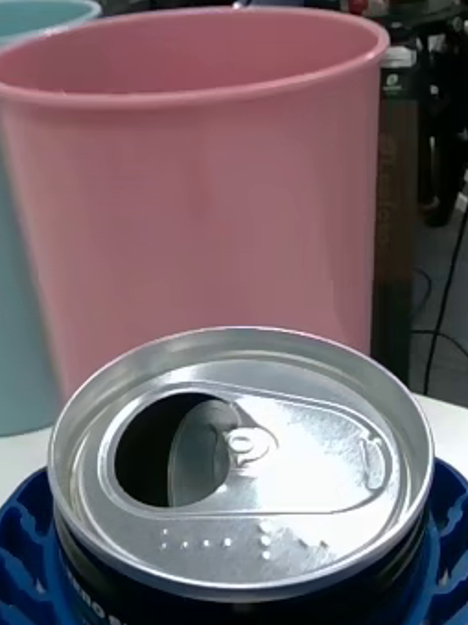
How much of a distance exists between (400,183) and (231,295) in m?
0.480

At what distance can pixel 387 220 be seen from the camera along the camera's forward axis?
0.699 metres

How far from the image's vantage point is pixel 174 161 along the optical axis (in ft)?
0.748

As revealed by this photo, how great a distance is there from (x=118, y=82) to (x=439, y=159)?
23.37 inches

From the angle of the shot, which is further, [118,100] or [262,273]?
[262,273]

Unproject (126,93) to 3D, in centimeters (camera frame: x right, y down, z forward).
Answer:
(-5.5, -11.1, 35.8)

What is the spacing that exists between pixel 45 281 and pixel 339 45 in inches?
6.46

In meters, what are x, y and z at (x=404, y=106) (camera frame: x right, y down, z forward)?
(0.165, -0.200, 0.682)

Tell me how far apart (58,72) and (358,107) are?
0.157 metres

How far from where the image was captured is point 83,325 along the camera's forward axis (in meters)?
0.280

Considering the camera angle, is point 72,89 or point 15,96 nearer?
point 15,96

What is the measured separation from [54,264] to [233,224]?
75 mm

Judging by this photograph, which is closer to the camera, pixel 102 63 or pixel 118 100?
pixel 118 100

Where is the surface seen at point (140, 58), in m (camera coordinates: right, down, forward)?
(-0.047, -0.128, 0.353)

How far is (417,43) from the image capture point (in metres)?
0.689

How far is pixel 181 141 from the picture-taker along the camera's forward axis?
224 millimetres

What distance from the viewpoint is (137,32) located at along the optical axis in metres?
0.347

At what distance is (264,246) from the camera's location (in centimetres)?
25.1

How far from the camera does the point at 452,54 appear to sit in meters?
0.758

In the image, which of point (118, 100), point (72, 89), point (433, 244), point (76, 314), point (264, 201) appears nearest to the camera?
point (118, 100)

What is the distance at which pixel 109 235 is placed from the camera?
9.77 inches

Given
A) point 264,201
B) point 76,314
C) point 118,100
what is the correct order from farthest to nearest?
point 76,314 > point 264,201 > point 118,100
